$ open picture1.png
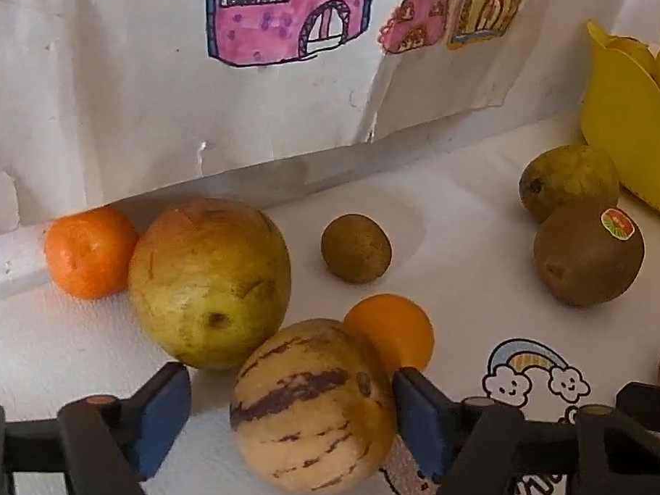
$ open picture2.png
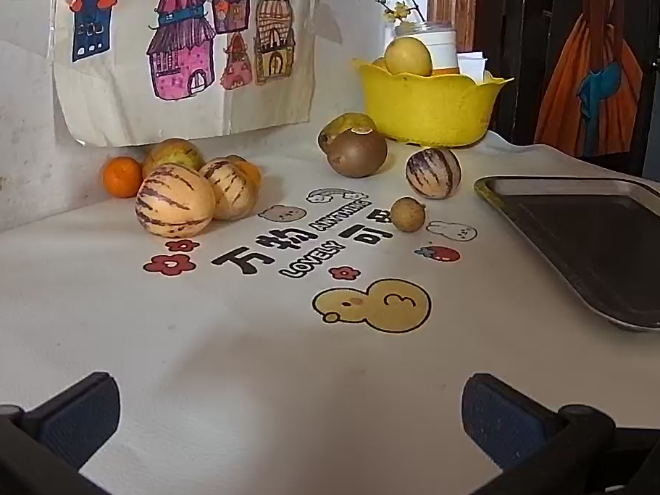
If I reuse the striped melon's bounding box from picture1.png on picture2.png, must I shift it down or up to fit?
Up.
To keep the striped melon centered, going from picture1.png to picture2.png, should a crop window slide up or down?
Up.
